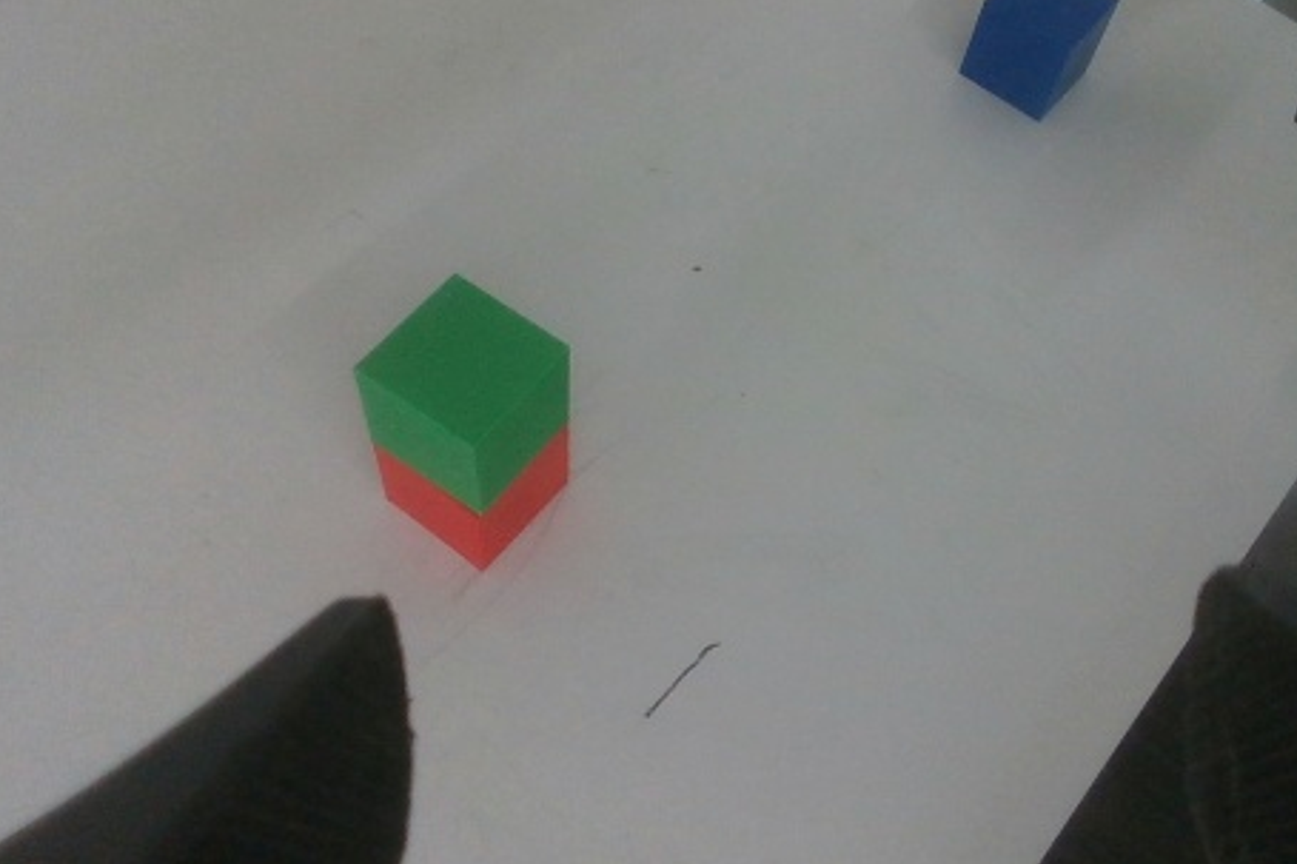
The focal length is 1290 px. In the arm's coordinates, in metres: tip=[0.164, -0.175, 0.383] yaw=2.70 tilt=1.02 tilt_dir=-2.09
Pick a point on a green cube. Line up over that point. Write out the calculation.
Green cube: pixel (463, 377)
Where the gripper would land: below the image
Gap right in the image: about -0.079 m
Gap up in the image: about 0.202 m
Image right, in the arm's axes = (cos(yaw), sin(yaw)) = (cos(2.70), sin(2.70)) = (-0.904, 0.427)
Image up, in the arm's axes = (-sin(yaw), cos(yaw)) = (-0.427, -0.904)
Move = gap right * image right + gap up * image up = -0.079 * (-0.904, 0.427) + 0.202 * (-0.427, -0.904) = (-0.015, -0.216) m
Goal = tip + move = (0.164, -0.175) + (-0.015, -0.216) = (0.149, -0.391) m
Length of the move = sqrt((-0.015)^2 + (-0.216)^2) = 0.217 m
Lined up already (within 0.02 m)? 0.217 >= 0.02, so no
